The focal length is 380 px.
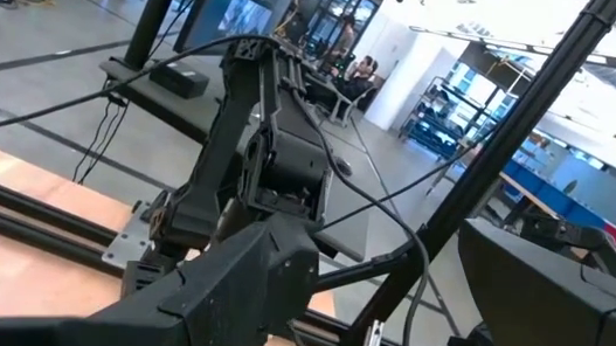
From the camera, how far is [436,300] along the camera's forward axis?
2936 millimetres

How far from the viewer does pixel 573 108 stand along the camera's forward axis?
176.33 inches

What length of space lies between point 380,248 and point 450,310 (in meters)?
0.712

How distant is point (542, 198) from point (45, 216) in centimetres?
397.2

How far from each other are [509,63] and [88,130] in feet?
16.101

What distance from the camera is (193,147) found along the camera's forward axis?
3033 mm

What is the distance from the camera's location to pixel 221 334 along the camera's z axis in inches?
2.90

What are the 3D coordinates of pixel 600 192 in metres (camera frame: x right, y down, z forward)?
(3.386, 0.224, 4.178)

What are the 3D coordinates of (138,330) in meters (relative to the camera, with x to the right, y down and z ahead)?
(-0.021, 0.020, 0.049)

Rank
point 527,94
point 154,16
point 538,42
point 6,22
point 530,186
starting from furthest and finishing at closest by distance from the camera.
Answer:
point 538,42 > point 530,186 > point 6,22 > point 154,16 > point 527,94

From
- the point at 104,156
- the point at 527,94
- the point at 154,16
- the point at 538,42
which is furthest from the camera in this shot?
the point at 538,42

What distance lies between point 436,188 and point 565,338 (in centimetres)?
553.3

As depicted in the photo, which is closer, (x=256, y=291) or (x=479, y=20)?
(x=256, y=291)

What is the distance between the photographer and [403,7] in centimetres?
504.8

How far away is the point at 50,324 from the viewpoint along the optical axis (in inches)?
1.44

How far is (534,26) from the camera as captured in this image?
4168 mm

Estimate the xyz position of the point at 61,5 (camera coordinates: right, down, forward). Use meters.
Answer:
(-2.606, -1.779, 4.074)

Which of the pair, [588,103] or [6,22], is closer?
[6,22]

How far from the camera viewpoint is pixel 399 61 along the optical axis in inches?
207.82

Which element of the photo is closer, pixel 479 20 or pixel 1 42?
pixel 1 42

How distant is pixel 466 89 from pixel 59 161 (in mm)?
4766

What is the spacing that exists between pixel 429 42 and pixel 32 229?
210.25 inches

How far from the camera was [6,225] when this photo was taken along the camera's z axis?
0.551m
